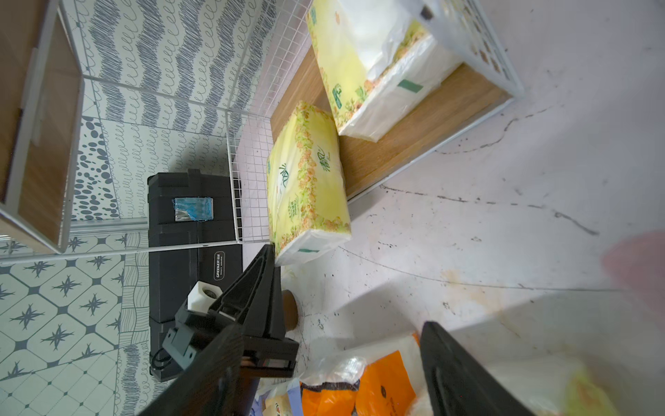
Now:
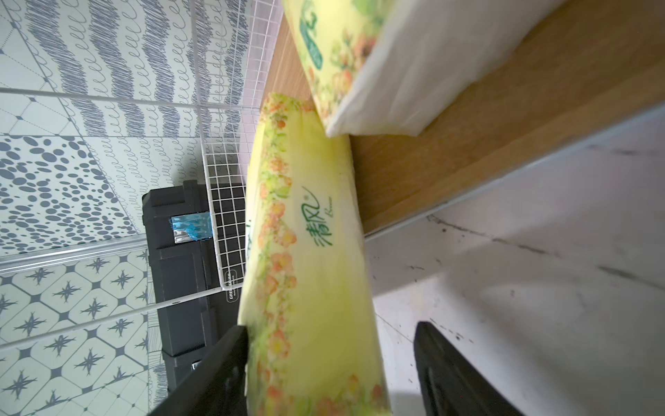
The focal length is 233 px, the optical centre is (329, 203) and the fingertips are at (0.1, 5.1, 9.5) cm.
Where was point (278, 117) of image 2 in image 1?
[305, 112]
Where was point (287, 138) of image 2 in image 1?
[309, 124]
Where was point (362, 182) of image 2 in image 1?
[347, 166]
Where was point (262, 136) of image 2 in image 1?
[295, 121]
